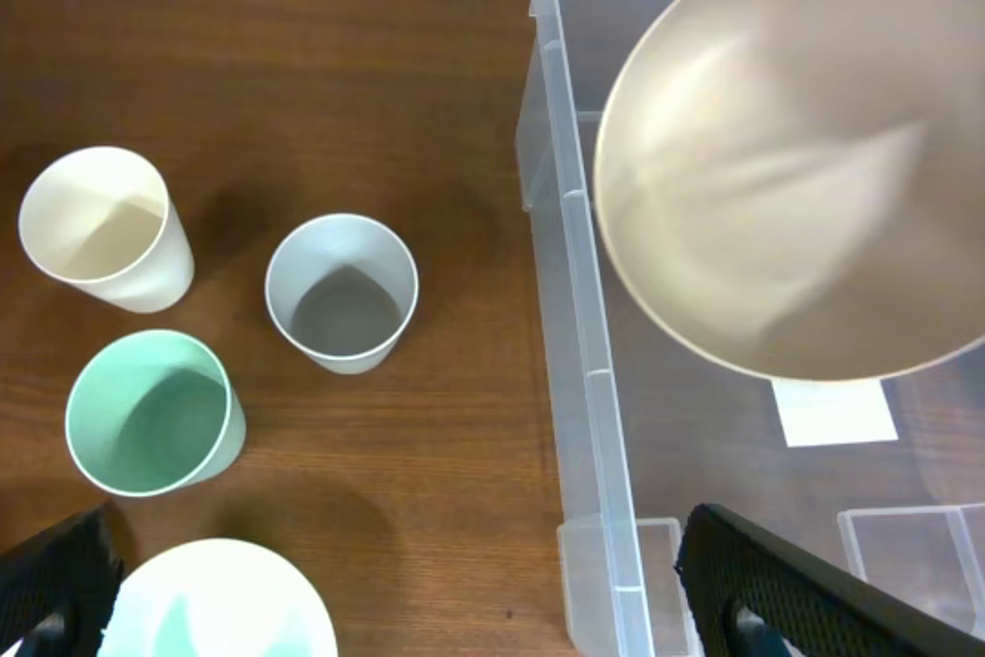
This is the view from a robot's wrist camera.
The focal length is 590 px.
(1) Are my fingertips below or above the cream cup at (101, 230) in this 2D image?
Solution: In the 2D image, the fingertips are below the cream cup at (101, 230).
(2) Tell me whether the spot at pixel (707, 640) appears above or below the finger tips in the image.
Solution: The spot at pixel (707, 640) appears below the finger tips in the image.
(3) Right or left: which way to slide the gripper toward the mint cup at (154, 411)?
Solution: Left for the mint cup at (154, 411).
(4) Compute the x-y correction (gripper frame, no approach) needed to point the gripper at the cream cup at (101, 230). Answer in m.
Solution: Move the gripper 0.183 meters left and 0.030 meters down.
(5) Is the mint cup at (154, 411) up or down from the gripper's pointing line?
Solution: In the tool frame, pointing straight at the mint cup at (154, 411) requires the gripper to move down.
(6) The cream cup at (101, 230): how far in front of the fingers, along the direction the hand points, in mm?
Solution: About 273 millimeters along the axis.
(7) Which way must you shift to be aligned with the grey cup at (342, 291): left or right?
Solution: Left, judging by the image.
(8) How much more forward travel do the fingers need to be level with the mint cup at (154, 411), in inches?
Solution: The mint cup at (154, 411) is 8.6 inches ahead.
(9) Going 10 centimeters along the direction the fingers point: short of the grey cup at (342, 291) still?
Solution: yes
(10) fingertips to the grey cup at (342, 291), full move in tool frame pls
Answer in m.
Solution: The fingertips will meet the grey cup at (342, 291) after a gripper-frame move of 0.040 meters left, 0.071 meters down and 0.278 meters forward.
